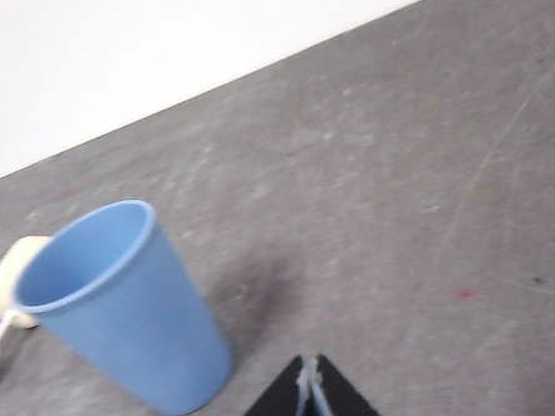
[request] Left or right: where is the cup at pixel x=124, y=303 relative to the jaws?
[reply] left
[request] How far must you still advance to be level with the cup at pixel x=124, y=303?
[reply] 12.7 centimetres
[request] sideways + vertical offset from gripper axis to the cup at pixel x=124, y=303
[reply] left: 8.7 centimetres, down: 4.3 centimetres
